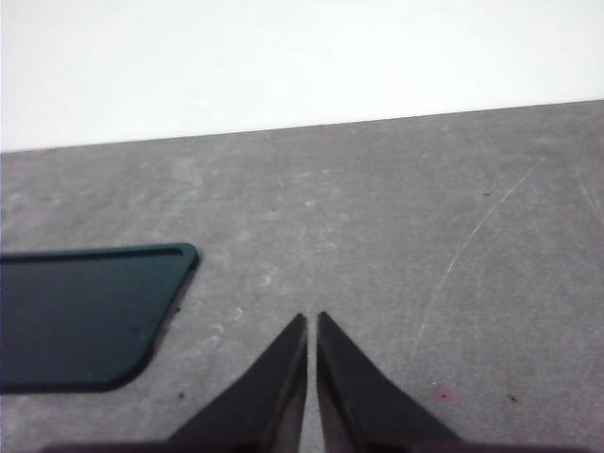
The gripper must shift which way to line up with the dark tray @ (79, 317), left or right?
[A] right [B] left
[B]

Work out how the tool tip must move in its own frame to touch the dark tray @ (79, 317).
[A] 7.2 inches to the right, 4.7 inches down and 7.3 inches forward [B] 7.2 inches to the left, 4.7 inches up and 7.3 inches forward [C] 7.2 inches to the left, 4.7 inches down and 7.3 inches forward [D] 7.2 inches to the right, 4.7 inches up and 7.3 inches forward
[C]

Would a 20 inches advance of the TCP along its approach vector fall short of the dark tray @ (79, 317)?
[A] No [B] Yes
[A]

